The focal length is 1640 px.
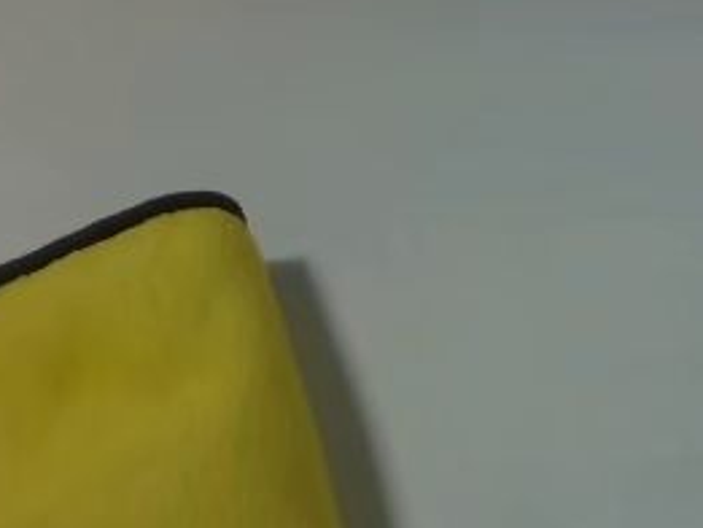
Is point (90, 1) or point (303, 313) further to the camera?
point (90, 1)

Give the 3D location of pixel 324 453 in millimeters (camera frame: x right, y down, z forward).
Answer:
(-8, 56, 484)

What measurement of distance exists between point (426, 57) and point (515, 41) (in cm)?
3.3

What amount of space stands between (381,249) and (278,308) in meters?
0.052

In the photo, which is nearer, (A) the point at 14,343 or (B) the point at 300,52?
(A) the point at 14,343

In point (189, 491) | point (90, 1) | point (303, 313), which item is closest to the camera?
point (189, 491)

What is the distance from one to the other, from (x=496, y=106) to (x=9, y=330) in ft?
0.627

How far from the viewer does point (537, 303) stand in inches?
20.23

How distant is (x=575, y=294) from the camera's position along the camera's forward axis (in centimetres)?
51.5

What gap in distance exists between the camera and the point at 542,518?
0.458 meters

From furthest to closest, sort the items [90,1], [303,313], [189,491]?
[90,1] → [303,313] → [189,491]

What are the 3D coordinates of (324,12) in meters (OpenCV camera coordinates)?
(-0.010, -0.095, 0.629)

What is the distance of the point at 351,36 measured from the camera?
2.024 ft

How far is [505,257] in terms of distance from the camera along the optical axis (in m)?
0.529

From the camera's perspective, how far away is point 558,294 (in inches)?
20.29

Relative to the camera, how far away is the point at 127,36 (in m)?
0.632

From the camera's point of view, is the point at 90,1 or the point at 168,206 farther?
the point at 90,1

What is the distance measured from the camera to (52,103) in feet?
1.999

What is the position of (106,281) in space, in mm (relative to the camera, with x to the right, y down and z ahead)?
(-73, 5, 497)

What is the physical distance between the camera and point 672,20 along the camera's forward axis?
1.977 feet

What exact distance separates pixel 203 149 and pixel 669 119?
162 mm

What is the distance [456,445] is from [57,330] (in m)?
0.121

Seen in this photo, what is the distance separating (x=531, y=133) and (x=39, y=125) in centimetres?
17.6
